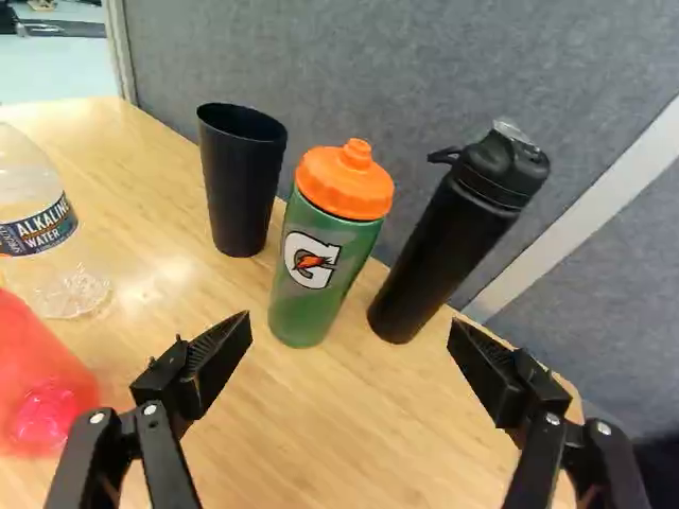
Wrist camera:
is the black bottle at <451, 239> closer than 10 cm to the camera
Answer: no
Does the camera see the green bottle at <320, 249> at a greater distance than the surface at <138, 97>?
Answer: no
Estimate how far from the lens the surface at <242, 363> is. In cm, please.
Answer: 26.0 cm
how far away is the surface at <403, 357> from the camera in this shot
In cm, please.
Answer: 32.2 cm
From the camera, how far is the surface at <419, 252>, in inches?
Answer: 9.7 in
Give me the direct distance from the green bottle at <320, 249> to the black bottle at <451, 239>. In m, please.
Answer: 0.116 m
